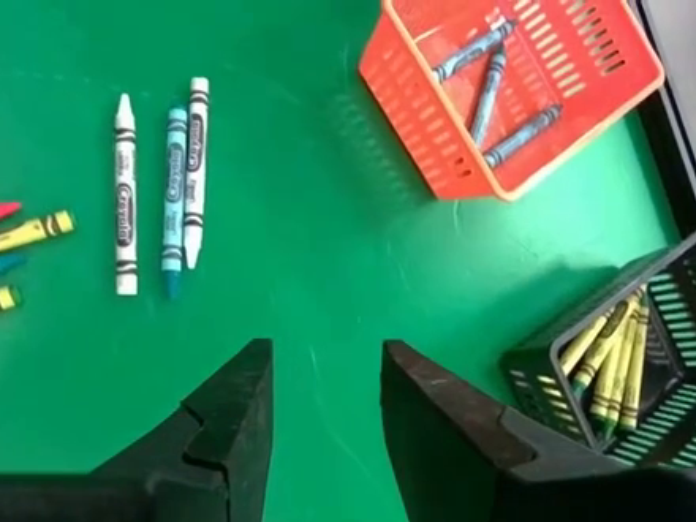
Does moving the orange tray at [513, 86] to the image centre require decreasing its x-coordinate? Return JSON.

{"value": "yes"}

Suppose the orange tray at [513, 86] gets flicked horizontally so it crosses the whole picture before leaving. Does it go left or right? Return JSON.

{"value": "left"}

